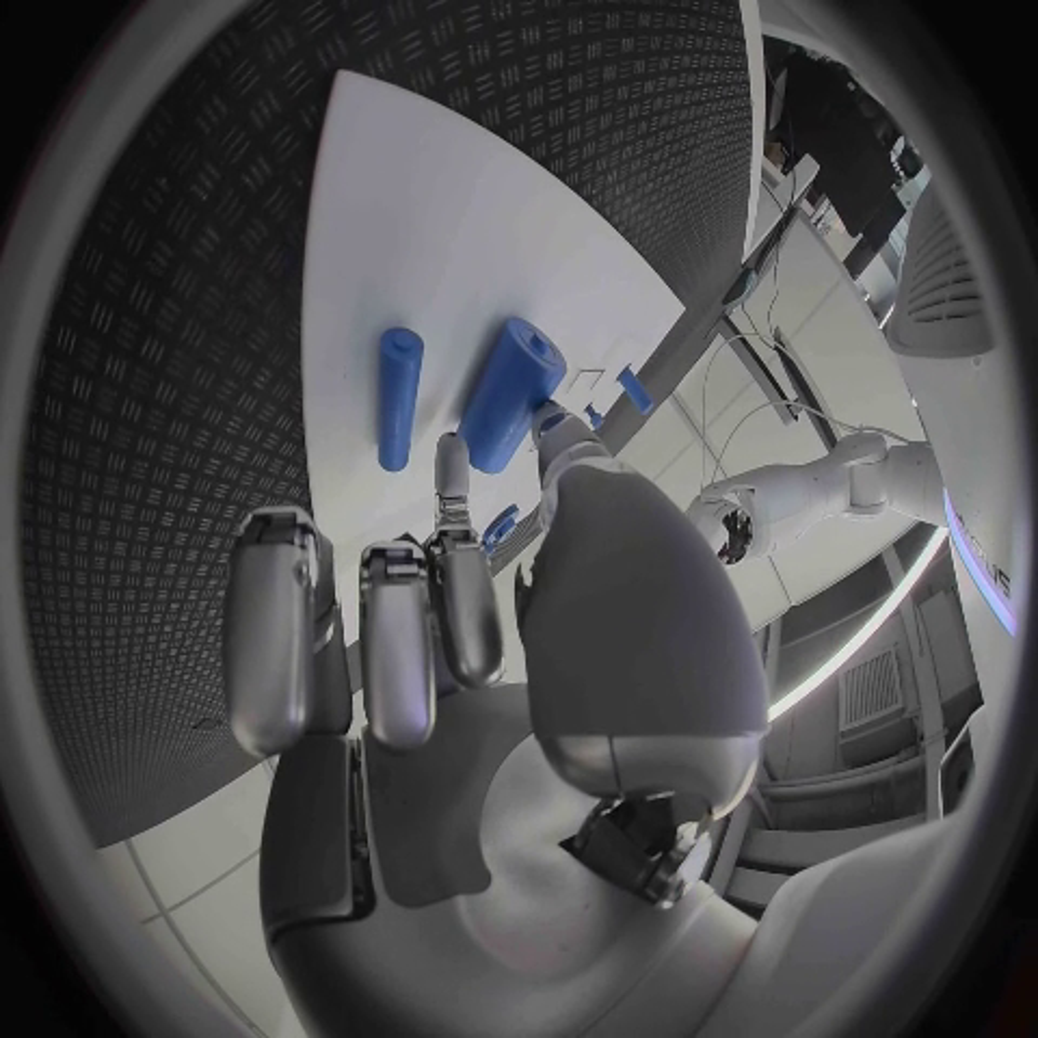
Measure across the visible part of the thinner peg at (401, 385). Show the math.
Real size ≈ 4.9 cm
Endpoints: (401, 327), (401, 470)
Apparent size = 470 − 327 = 143 px
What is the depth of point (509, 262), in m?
0.10
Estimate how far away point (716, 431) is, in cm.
128.4
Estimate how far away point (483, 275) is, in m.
0.09
